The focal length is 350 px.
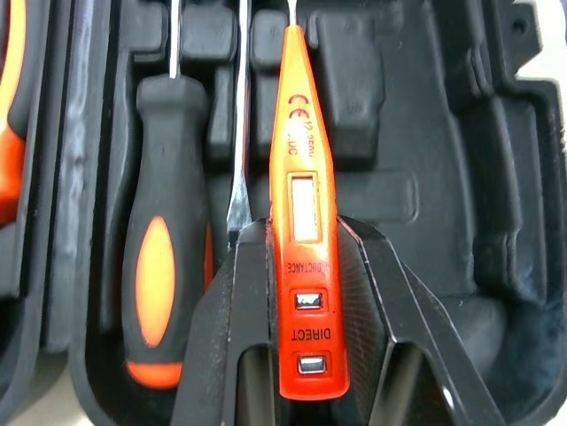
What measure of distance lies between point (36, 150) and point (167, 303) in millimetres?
59

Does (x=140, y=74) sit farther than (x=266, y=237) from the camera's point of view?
Yes

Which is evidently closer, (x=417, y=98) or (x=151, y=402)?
(x=151, y=402)

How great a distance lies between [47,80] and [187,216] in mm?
60

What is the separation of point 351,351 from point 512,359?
0.219ft

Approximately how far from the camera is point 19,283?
3.63 inches

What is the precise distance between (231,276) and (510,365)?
0.10 m

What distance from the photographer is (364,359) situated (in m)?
0.07

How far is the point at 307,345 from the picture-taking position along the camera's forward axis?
85 mm

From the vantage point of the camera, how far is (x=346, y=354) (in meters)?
0.08

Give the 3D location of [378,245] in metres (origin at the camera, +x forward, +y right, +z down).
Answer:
(0.076, 0.021, 0.007)

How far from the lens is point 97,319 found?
0.10 m

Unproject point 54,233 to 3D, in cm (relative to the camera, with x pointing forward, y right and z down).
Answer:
(9.9, -6.6, 0.6)

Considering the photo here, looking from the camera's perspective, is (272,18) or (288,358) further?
(272,18)

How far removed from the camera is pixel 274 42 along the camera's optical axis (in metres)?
0.11

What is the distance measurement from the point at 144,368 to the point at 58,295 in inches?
1.23

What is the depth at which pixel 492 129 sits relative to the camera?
0.375 ft

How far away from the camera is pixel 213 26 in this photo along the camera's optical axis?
0.12 meters

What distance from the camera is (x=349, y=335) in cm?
8.0

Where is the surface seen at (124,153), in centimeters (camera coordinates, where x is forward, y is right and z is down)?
(10.8, -5.0, -1.8)

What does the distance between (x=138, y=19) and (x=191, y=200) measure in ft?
0.21
